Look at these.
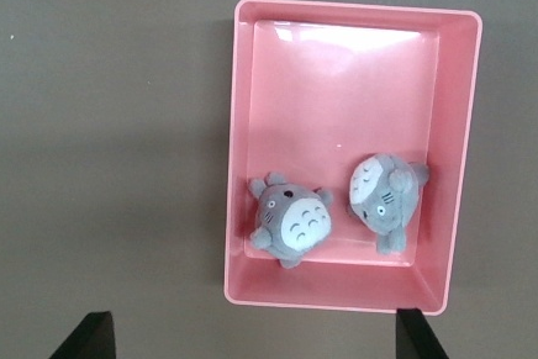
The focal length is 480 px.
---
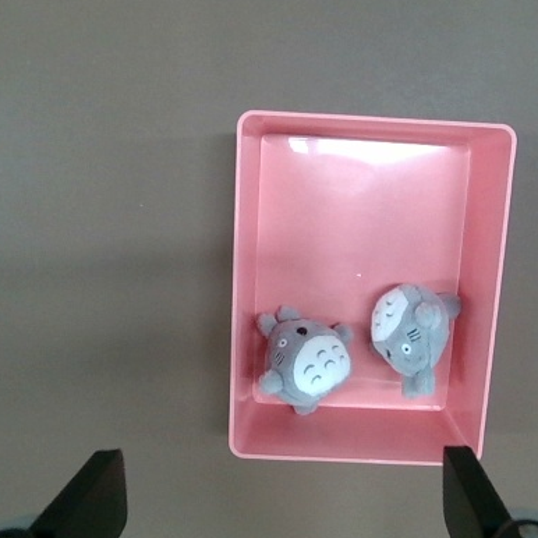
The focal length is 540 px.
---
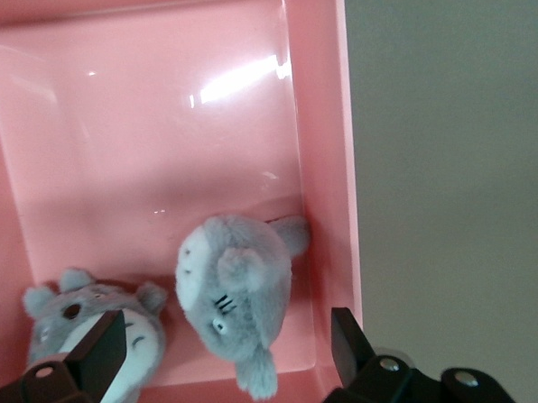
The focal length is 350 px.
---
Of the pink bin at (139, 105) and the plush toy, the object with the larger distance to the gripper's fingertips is the pink bin.
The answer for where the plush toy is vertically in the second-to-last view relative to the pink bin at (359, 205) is down.
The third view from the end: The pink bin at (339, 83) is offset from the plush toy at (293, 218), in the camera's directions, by 5.6 cm right, 15.5 cm up and 4.1 cm forward.
